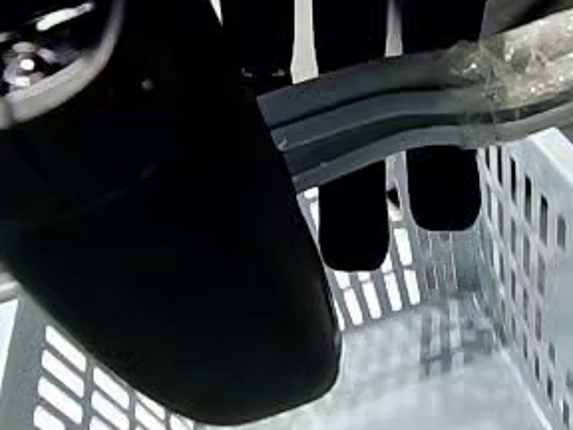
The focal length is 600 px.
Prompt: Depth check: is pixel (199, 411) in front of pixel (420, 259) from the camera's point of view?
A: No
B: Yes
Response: B

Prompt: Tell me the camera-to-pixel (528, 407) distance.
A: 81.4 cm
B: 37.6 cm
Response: B

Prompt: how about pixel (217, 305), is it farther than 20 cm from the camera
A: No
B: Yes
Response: A

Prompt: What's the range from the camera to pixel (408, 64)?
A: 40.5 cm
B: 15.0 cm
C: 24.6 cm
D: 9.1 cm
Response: D

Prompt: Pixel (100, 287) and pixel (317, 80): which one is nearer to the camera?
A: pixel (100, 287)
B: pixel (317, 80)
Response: A

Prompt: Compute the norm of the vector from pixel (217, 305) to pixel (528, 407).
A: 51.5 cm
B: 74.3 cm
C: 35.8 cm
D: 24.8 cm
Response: C

